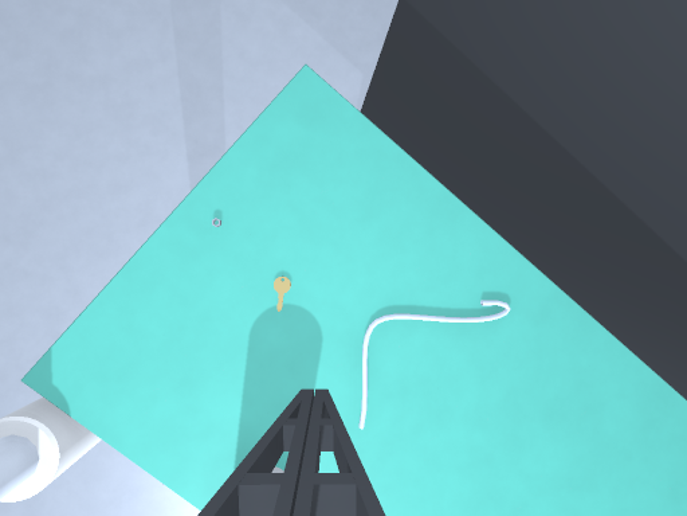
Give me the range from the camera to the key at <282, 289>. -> 383mm
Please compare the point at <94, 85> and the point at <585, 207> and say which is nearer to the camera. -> The point at <585, 207>
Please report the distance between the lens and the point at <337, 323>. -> 393mm
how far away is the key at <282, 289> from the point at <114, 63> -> 1225mm
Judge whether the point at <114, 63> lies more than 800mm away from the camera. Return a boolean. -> True
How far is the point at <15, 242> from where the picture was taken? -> 1032mm
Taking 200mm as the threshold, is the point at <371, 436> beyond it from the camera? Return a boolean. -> True
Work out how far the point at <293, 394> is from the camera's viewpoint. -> 385mm
